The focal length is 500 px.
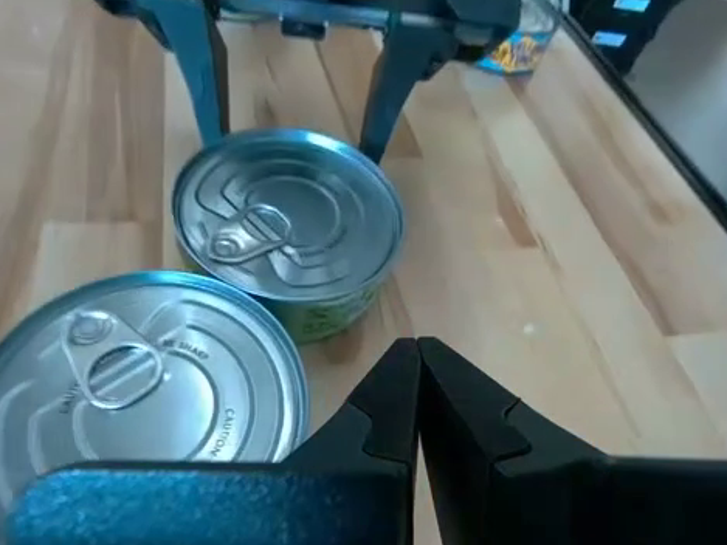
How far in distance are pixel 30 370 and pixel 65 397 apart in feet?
0.038

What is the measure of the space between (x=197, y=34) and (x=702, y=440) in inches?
10.57

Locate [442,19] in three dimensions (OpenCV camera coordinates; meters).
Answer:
(0.033, -0.105, 0.208)

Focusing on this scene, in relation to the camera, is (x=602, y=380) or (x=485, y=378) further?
(x=602, y=380)

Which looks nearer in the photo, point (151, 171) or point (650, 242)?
point (151, 171)

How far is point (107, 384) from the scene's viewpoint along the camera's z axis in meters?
0.116

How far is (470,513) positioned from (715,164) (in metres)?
2.362

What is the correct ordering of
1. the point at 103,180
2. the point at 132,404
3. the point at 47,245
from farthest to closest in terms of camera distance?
the point at 103,180 > the point at 47,245 > the point at 132,404

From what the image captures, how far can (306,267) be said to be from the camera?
15.3cm

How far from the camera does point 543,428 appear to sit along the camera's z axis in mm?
65

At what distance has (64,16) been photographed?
27.7 centimetres

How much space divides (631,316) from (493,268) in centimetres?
7.1

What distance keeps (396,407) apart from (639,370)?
189 mm

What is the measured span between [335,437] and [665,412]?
0.654 feet

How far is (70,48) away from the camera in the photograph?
0.263m

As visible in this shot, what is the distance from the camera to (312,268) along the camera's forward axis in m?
0.153

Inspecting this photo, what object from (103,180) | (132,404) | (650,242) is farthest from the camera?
(650,242)

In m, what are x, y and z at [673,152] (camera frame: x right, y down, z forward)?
(0.213, -0.083, 0.338)

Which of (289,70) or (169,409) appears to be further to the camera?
(289,70)

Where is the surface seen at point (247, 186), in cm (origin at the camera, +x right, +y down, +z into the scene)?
(-3.7, -2.8, 16.2)

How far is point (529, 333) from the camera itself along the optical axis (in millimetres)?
217

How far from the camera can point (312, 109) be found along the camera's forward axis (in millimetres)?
278

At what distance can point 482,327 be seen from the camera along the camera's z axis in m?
0.214
